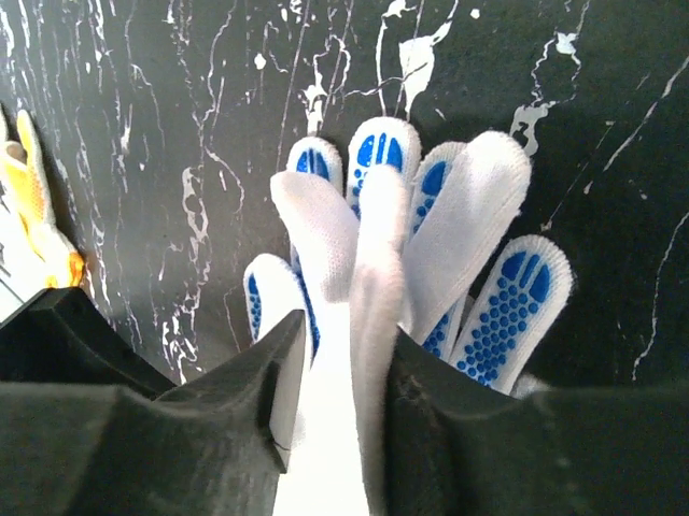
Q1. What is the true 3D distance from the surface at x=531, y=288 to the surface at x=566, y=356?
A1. About 0.024m.

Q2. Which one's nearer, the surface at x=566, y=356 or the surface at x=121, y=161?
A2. The surface at x=566, y=356 is closer to the camera.

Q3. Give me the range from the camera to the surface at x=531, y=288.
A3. Approximately 0.128m.

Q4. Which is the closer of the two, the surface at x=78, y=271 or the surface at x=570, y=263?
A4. It looks like the surface at x=570, y=263 is nearer.

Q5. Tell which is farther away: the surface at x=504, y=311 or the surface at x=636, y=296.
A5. The surface at x=504, y=311 is deeper.

